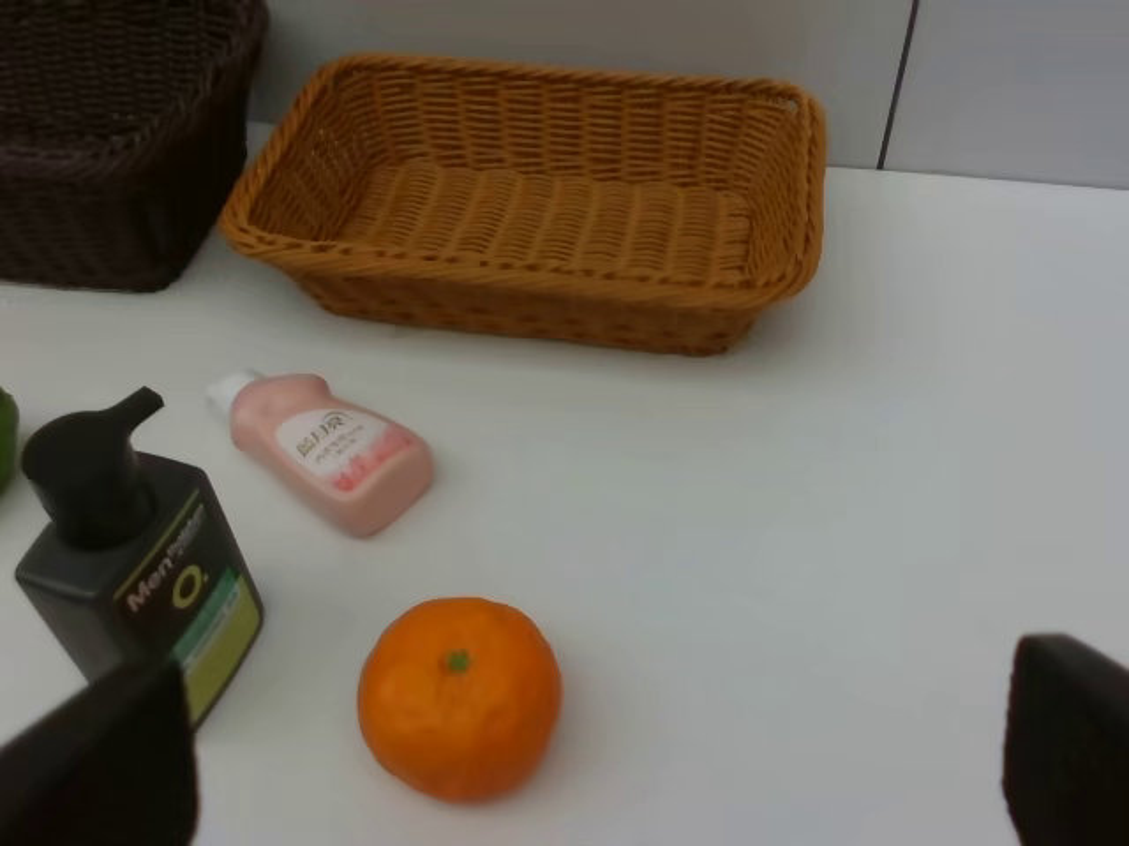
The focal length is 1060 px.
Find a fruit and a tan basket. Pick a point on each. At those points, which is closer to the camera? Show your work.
Fruit: at (461, 679), depth ≈ 36.4 cm
Tan basket: at (593, 207), depth ≈ 62.5 cm
Comparison: 36.4 < 62.5
Closer: fruit
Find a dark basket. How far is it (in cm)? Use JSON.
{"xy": [124, 92], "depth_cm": 68.7}
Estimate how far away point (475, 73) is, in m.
0.629
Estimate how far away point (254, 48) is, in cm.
60.2
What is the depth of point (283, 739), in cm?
40.3
